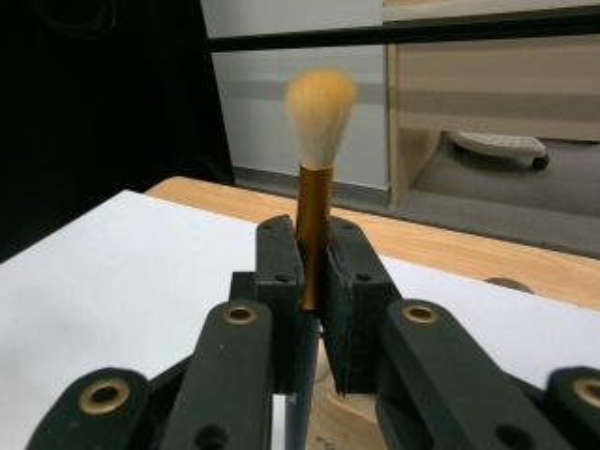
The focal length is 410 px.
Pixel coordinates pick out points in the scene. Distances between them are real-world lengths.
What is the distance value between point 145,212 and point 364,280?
54.5cm

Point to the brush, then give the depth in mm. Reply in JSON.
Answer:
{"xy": [315, 169], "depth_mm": 90}

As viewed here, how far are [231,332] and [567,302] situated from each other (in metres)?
0.396

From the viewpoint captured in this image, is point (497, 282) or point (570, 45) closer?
point (497, 282)

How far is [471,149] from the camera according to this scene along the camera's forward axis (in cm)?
180.9

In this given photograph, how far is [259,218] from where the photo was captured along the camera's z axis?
55.2cm

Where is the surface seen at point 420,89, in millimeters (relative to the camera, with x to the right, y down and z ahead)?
(390, -442, 1353)

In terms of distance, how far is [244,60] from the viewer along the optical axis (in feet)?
5.144

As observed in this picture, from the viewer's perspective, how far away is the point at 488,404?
2.08 inches

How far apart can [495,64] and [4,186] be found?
1415 millimetres

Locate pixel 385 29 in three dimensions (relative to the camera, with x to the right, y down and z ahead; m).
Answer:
(0.203, -0.472, 0.995)

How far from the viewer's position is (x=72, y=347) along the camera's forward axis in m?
0.366

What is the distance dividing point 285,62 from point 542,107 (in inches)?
33.13

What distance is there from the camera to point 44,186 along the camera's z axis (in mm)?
1144

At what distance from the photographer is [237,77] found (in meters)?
1.621

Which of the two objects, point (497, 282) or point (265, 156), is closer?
point (497, 282)

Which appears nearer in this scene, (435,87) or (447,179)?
(435,87)

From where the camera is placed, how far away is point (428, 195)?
168.0cm
